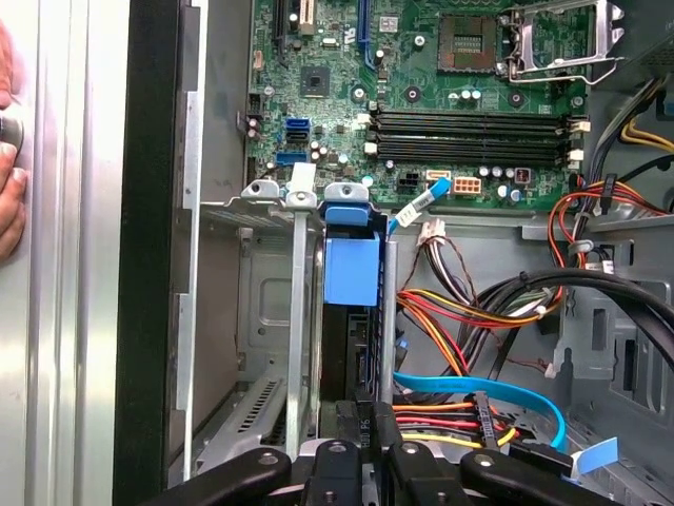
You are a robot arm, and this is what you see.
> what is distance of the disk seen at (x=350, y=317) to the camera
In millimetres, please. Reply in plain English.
The disk seen at (x=350, y=317) appears at a camera distance of 168 mm.
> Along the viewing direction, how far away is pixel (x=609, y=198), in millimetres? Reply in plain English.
In camera coordinates, pixel (x=609, y=198) has a depth of 256 mm.
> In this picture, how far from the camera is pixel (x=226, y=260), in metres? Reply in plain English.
From the lens, pixel (x=226, y=260) is about 0.280 m away.
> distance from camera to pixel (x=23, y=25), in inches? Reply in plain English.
The range from the camera to pixel (x=23, y=25) is 12.8 in.
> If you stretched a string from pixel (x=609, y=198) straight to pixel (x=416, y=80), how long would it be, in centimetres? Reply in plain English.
A string stretched from pixel (x=609, y=198) to pixel (x=416, y=80) would measure 15.1 cm.
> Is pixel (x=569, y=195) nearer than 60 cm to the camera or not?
yes
